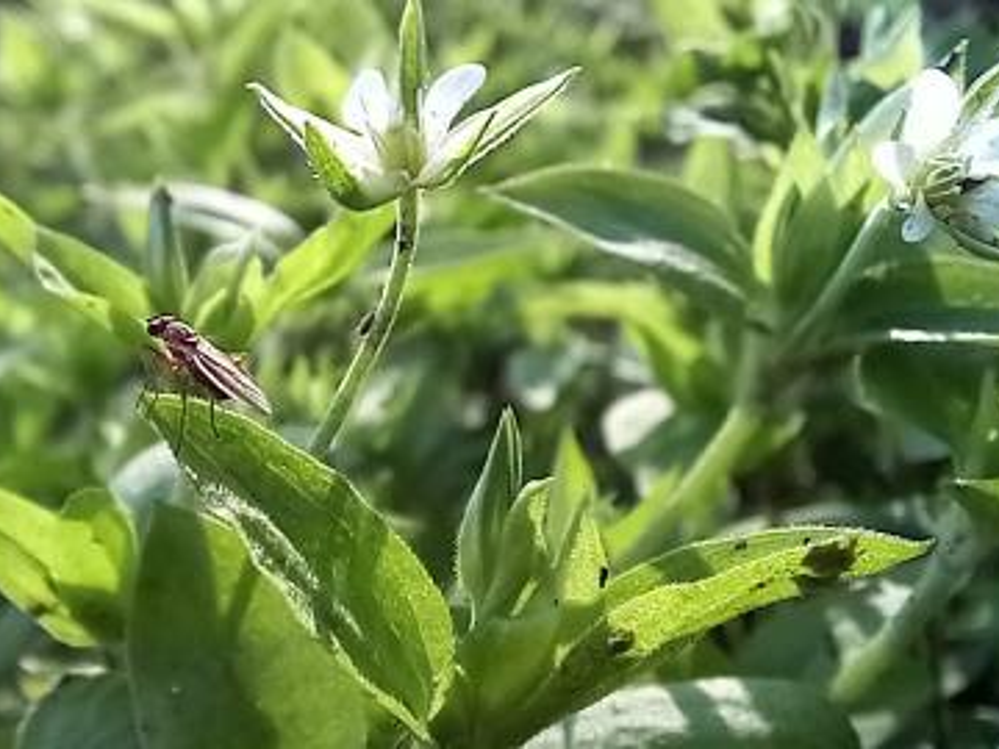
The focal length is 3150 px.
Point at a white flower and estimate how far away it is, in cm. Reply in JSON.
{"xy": [398, 140], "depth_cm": 14.0}
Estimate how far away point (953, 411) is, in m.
0.160
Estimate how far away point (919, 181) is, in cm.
14.4
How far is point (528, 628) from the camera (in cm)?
13.8
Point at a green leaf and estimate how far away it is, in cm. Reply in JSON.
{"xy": [323, 553], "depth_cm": 13.7}
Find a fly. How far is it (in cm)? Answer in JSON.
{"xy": [203, 367], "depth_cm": 14.0}
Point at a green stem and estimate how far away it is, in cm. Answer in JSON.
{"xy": [376, 325], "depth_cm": 14.0}
